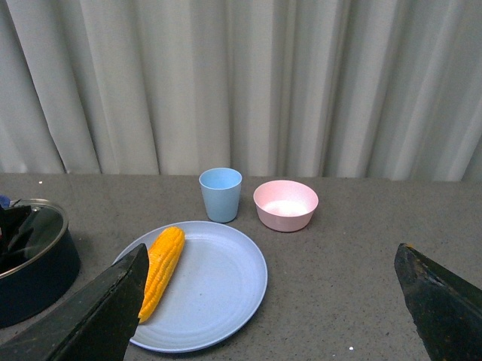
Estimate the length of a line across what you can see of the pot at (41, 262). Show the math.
Real size ≈ 17.0 cm
Opposite edges: (40, 199), (40, 311)
Size in pixels = 311 − 199 = 112 px
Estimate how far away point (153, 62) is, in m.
0.597
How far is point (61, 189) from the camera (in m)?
0.666
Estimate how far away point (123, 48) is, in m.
0.562
